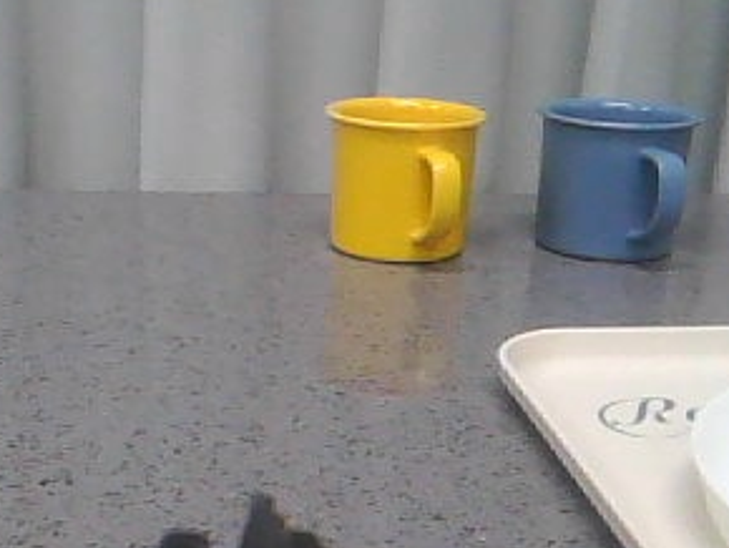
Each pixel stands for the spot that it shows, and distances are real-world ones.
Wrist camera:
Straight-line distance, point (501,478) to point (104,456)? 12.0 centimetres
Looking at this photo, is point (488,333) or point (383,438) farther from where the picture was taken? point (488,333)
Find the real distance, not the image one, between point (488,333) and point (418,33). 26.5 centimetres
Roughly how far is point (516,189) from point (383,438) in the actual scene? 39.0 centimetres
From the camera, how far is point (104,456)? 36.9 centimetres
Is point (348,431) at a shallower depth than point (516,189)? yes
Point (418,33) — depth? 71.3 centimetres
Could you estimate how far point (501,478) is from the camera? 37.0 centimetres
